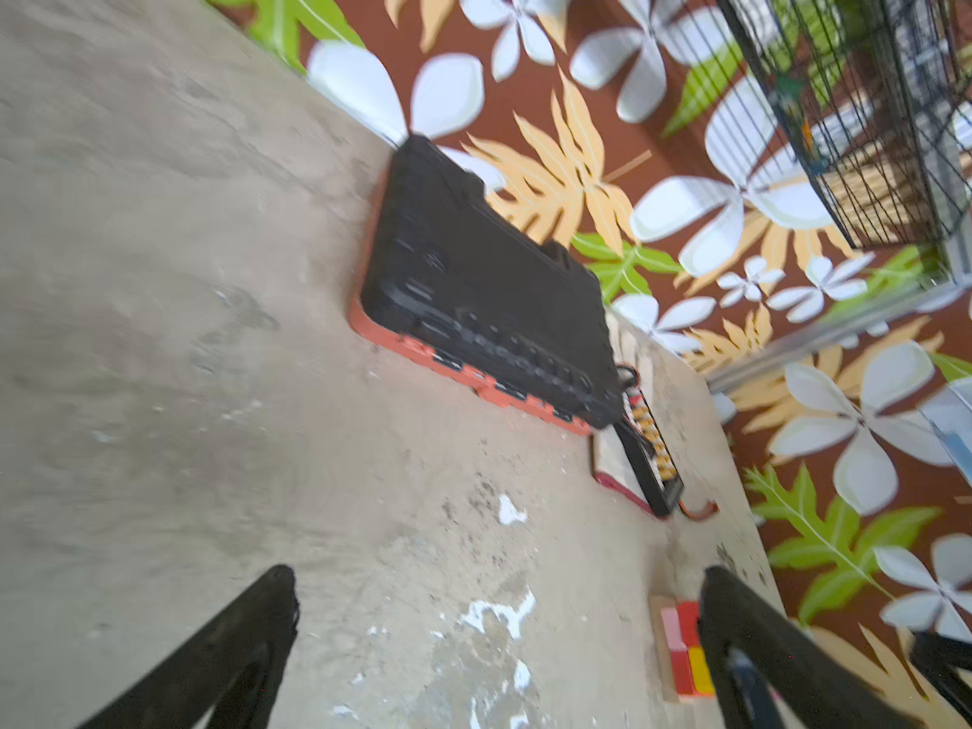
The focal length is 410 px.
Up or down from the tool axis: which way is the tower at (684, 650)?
down
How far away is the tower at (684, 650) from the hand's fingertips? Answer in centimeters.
~34.9 cm
